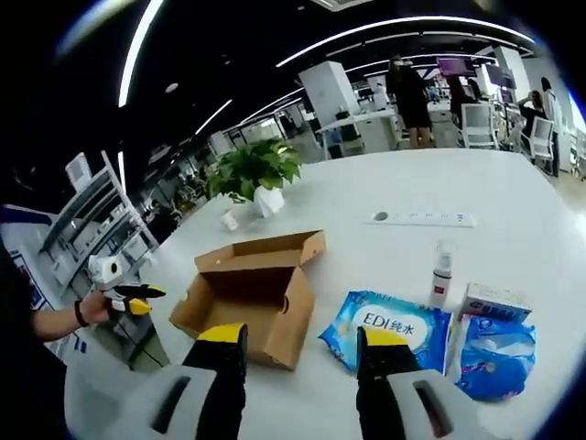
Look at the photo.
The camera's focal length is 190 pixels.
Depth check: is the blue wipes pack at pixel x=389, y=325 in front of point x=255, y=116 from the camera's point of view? Yes.
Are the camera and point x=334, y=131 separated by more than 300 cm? Yes.
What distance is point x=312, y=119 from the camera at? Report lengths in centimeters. 510.8 cm from the camera.
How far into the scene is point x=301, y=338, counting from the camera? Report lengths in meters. Roughly 0.289 m.
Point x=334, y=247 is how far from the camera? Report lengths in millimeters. Roughly 459 mm from the viewpoint.
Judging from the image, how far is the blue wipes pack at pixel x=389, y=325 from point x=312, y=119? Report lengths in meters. 6.103 m or so.
